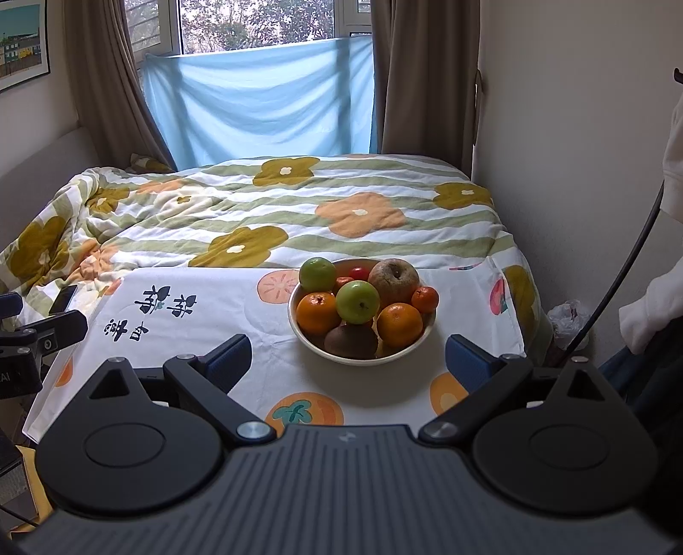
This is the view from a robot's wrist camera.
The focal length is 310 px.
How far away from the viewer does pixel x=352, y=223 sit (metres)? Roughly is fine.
That's 0.98 metres.

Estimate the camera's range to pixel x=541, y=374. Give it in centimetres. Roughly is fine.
Pixel x=541, y=374 sits about 8 centimetres away.

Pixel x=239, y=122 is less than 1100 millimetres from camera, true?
no

